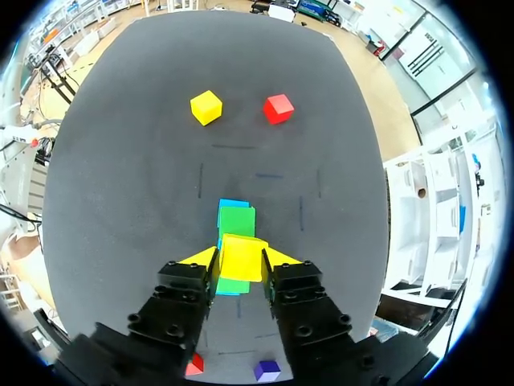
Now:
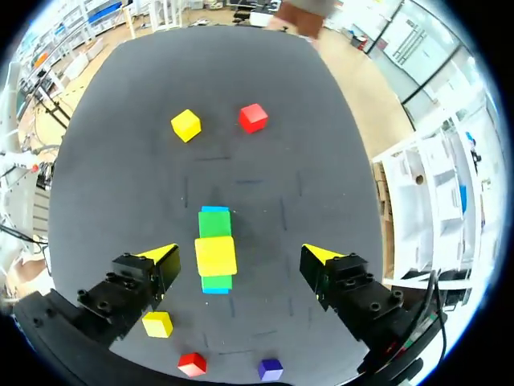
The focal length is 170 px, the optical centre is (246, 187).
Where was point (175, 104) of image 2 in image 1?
[194, 85]
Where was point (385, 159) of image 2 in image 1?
[390, 167]
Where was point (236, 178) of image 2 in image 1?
[256, 170]
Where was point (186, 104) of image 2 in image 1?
[207, 86]
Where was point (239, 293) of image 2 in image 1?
[248, 294]
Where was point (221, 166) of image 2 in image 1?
[241, 156]
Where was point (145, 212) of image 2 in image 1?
[152, 199]
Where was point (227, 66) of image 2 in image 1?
[251, 53]
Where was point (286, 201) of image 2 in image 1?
[305, 200]
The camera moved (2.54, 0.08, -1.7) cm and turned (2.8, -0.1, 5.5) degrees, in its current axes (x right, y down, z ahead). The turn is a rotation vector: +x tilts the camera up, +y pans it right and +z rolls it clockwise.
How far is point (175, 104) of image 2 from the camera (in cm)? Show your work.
Match in image 1: (194, 85)
Lens distortion: too large to triangulate
Depth ≈ 25.2 cm
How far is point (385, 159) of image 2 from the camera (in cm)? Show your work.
Match in image 1: (390, 167)
Lens distortion: too large to triangulate
Depth ≈ 108.4 cm
